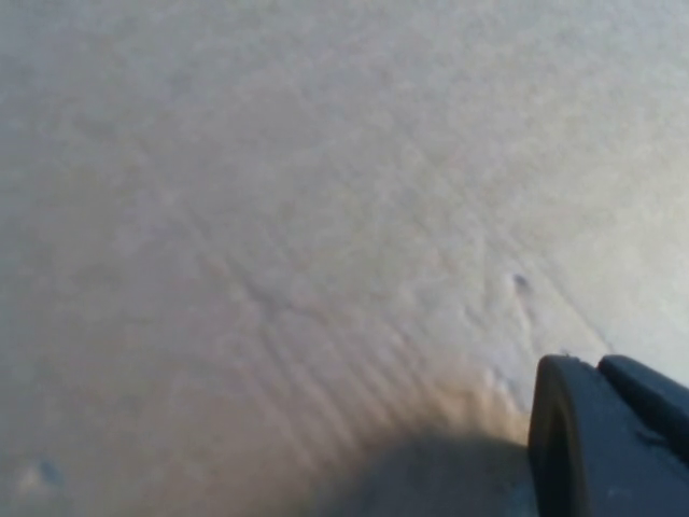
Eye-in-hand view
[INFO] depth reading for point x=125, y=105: 0.124 m.
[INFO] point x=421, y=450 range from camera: 0.110 m.
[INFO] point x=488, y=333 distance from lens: 0.126 m.
